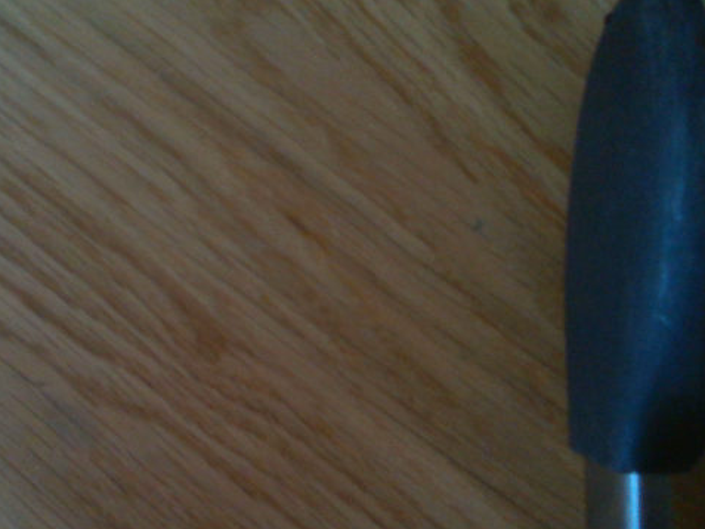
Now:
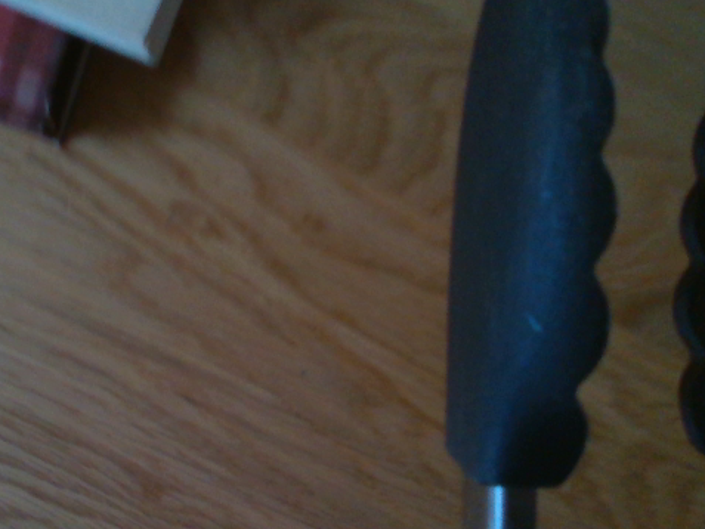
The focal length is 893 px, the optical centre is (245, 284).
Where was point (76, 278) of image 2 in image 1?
[162, 3]
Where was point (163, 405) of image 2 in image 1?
[251, 228]
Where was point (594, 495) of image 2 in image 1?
out of view
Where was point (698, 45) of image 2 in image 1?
out of view
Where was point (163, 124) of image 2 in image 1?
out of view
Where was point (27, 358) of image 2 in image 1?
[63, 109]
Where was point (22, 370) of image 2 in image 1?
[53, 125]
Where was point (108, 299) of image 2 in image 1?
[205, 47]
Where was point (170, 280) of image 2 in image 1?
[306, 39]
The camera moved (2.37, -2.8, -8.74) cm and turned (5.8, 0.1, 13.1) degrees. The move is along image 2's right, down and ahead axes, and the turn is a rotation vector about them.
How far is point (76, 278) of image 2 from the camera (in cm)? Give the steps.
Same point in image 1: (162, 3)
Lens distortion: small
Corrected for the turn = (162, 3) rotated by (-5.8, -0.1, -13.1) degrees = (113, 124)
Shift in y = 124 - 278 = -154 px
Pixels from centre = 124 - 284 = -160 px
Depth = (focal length * move down - pixels from centre * move ahead) / shift = (893 * (-2.8) - (-160) * (-8.74)) / (-154) = (-2500.4 - 1398.4) / (-154) = -3898.8 / (-154) = 25.3 cm
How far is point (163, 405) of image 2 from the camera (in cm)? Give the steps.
Same point in image 1: (251, 228)
Lens distortion: small
Corrected for the turn = (251, 228) rotated by (-5.8, -0.1, -13.1) degrees = (247, 318)
Shift in y = 318 - 405 = -87 px
Pixels from centre = 318 - 284 = 34 px
Depth = (focal length * move down - pixels from centre * move ahead) / shift = (893 * (-2.8) - 34 * (-8.74)) / (-87) = (-2500.4 - (-297.16)) / (-87) = -2203.24 / (-87) = 25.3 cm
